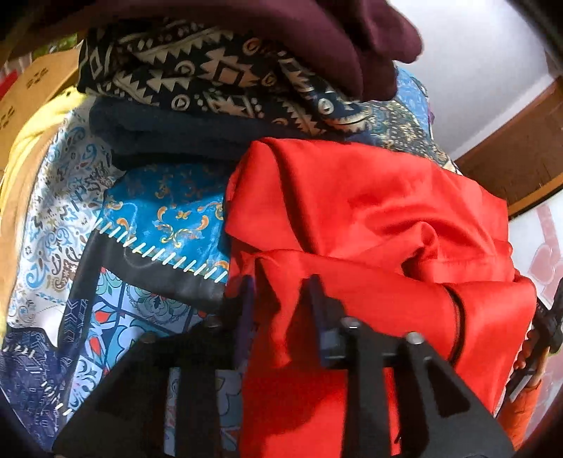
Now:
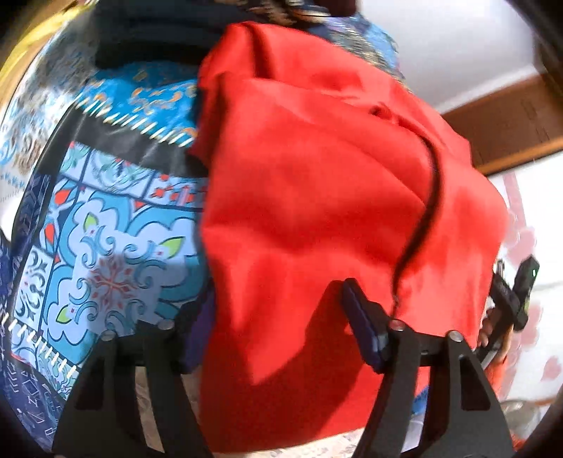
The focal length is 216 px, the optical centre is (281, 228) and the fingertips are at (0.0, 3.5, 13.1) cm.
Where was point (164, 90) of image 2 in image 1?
[190, 212]
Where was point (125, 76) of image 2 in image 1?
[146, 192]
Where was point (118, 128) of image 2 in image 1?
[148, 262]
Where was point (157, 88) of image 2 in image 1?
[183, 206]
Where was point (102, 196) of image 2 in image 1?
[143, 324]
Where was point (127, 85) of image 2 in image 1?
[149, 205]
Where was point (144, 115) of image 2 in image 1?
[173, 249]
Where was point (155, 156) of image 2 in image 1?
[191, 291]
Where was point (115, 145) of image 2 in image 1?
[148, 280]
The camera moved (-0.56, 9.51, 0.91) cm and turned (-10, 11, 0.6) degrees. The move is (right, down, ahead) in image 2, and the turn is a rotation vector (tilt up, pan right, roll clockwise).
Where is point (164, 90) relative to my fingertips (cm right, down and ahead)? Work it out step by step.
Match in image 1: (190, 212)
Lens distortion: too large to triangulate
Estimated depth ≈ 16.6 cm
Right of the camera ≈ -12.2 cm
Down from the camera ≈ -14.4 cm
From the fingertips = (right, down, depth) - fingertips = (-12.2, -14.4, 16.6) - (0.0, 3.5, 13.1) = (-12.2, -17.9, 3.5) cm
Between the fingers? no
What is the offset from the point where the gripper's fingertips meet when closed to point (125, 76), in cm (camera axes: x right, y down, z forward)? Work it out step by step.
Match in image 1: (146, 192)
Lens distortion: too large to triangulate
Estimated depth ≈ 13.8 cm
Right of the camera ≈ -16.4 cm
Down from the camera ≈ -16.0 cm
From the fingertips = (right, down, depth) - fingertips = (-16.4, -16.0, 13.8) - (0.0, 3.5, 13.1) = (-16.4, -19.5, 0.7) cm
Between the fingers? no
